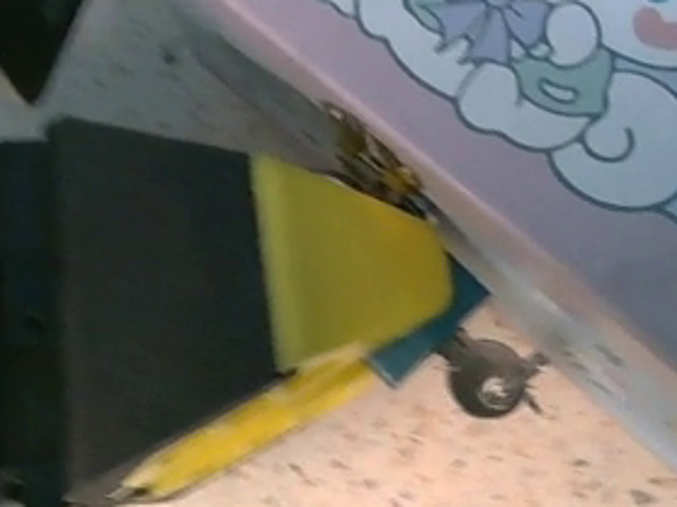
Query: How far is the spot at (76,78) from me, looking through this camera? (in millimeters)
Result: 277 millimeters
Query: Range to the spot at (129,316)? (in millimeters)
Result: 140 millimeters
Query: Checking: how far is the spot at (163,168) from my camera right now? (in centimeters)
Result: 14.7 centimeters
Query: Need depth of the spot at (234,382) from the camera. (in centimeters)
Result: 13.8 centimeters
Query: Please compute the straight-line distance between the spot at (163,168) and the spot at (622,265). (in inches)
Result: 2.8 inches
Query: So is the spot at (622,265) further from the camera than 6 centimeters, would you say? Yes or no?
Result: yes
